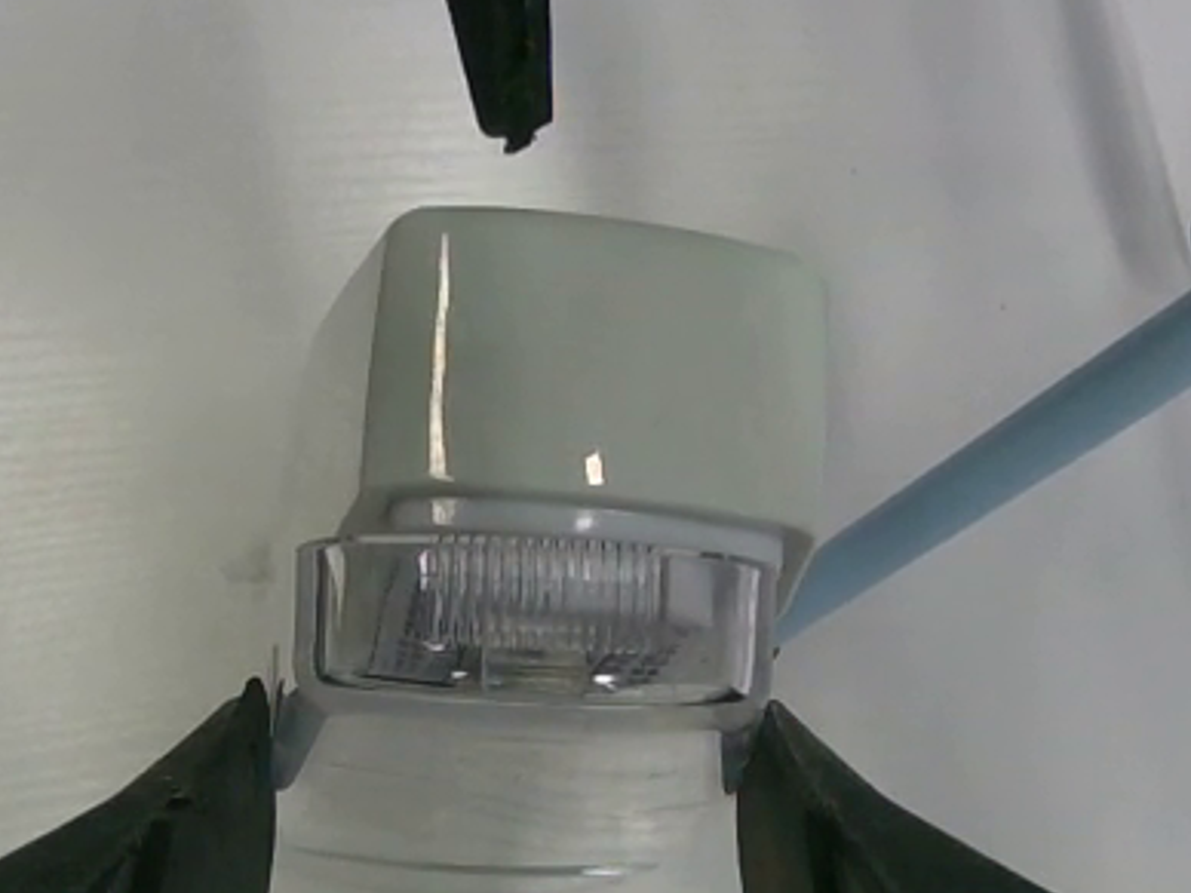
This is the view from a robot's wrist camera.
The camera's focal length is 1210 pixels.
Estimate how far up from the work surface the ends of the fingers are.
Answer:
~140 millimeters.
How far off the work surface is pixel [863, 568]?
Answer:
~62 millimeters.
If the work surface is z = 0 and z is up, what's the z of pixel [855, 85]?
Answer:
~0 millimeters.
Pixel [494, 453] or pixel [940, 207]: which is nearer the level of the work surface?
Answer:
Pixel [940, 207].
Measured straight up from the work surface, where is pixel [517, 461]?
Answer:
~199 millimeters.
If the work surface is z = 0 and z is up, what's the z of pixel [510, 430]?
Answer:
~199 millimeters.
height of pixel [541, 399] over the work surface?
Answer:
~199 millimeters.
